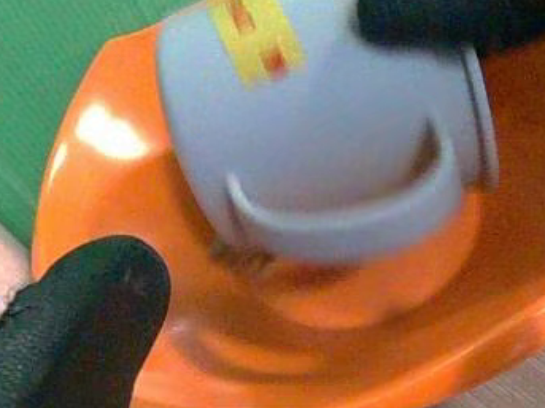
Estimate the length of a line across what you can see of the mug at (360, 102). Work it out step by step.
Actual size ≈ 7.8 cm
Endpoints: (181, 164), (477, 62)
Size in pixels = √((477 - 181)² + (164 - 62)²) = 313 px
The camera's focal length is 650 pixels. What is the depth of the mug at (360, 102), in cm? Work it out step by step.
Depth = focal length × actual size / size in pixels = 650 × 7.8 / 313 = 16.2 cm
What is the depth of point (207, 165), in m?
0.167
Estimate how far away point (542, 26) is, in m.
0.146
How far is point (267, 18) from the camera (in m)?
0.161
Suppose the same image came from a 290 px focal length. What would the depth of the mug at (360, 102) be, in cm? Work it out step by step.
Depth = focal length × actual size / size in pixels = 290 × 7.8 / 313 = 7.2 cm
